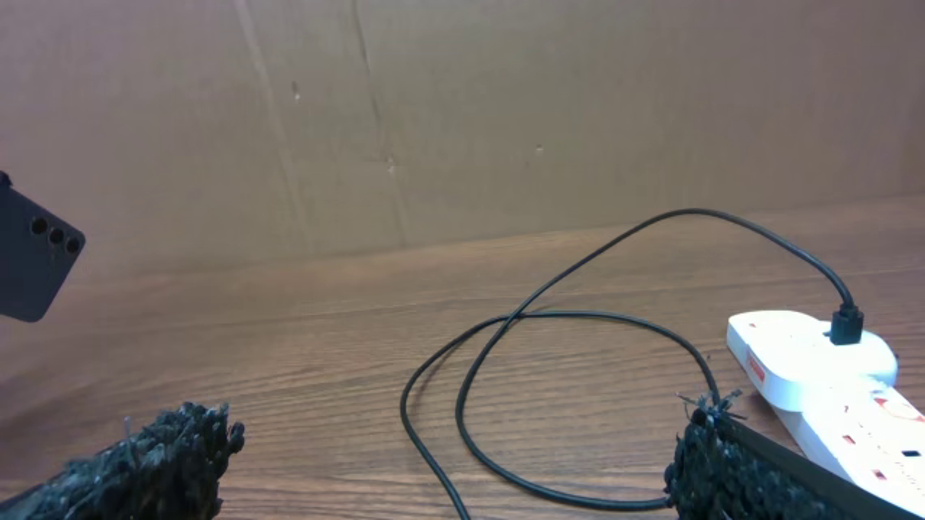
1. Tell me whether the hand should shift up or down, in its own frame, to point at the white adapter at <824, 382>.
down
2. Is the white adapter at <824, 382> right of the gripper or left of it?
right
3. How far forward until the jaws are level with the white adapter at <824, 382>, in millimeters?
139 millimeters
